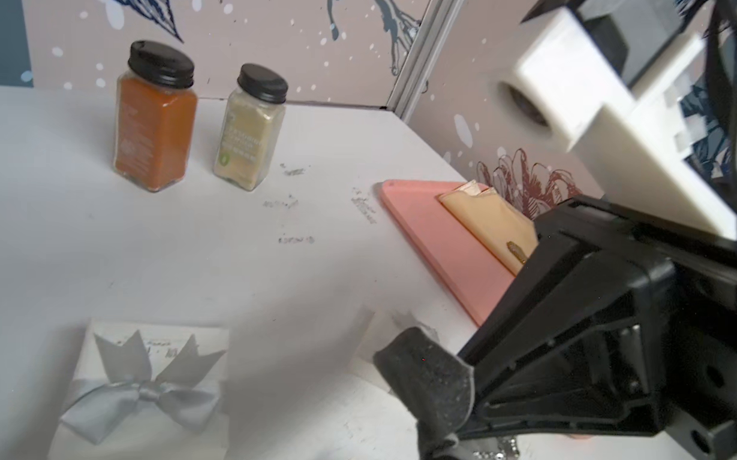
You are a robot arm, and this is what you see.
Operator: So how much further back is point x=241, y=392 than point x=662, y=2, then in m?
Robot: 0.181 meters
Operator: Let me check the distance from point x=241, y=392 to point x=242, y=165. Measure in m.
Robot: 0.223 meters
Operator: camera to point x=104, y=227 distance pls
Measure in m.
Robot: 0.344 meters
Operator: Depth of point x=242, y=165 from the viewer in m?
Robot: 0.430 meters
Operator: Which one is more distant from the lens: point x=644, y=115 or point x=26, y=15?
Robot: Point x=26, y=15
Operator: distance camera point x=317, y=417
Measure in m.
Robot: 0.286 meters
